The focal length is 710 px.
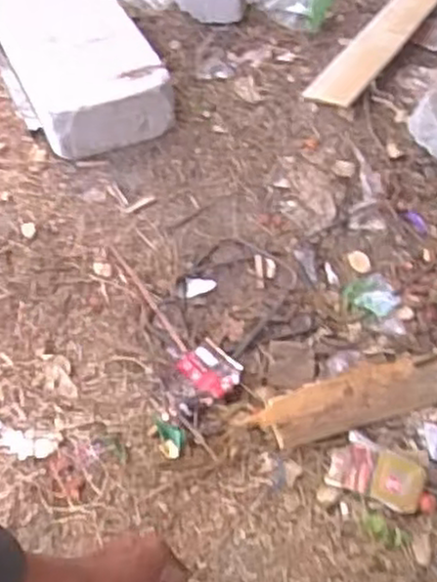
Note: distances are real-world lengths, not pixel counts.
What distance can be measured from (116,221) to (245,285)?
0.693 feet

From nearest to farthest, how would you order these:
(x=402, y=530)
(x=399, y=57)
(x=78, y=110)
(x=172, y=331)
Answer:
(x=402, y=530) → (x=172, y=331) → (x=78, y=110) → (x=399, y=57)

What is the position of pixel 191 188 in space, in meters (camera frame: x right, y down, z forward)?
(-0.041, -0.156, 1.086)

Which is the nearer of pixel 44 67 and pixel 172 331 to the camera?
pixel 172 331

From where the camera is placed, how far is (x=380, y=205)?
1.067 metres

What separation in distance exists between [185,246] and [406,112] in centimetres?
46.4

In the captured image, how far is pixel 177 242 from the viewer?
40.35 inches

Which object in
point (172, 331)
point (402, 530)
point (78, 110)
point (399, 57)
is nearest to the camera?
point (402, 530)

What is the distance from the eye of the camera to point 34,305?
3.142ft

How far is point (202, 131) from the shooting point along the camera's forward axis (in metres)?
1.148

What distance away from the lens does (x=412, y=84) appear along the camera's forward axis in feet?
3.968

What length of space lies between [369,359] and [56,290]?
418mm

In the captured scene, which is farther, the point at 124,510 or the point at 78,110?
the point at 78,110

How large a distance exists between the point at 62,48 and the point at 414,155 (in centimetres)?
58.5

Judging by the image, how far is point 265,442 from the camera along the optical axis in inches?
33.78

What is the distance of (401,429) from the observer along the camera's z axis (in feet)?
2.868

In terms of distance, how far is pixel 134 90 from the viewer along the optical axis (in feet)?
3.482

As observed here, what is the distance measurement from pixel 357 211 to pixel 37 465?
1.843ft

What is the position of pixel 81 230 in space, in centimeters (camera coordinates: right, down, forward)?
(-19.3, -8.7, 102.6)

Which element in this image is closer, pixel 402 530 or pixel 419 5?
pixel 402 530

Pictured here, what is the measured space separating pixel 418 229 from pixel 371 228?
0.235 ft

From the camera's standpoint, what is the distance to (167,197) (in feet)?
3.515

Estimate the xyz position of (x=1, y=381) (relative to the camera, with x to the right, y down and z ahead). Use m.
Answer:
(-0.261, 0.107, 0.904)
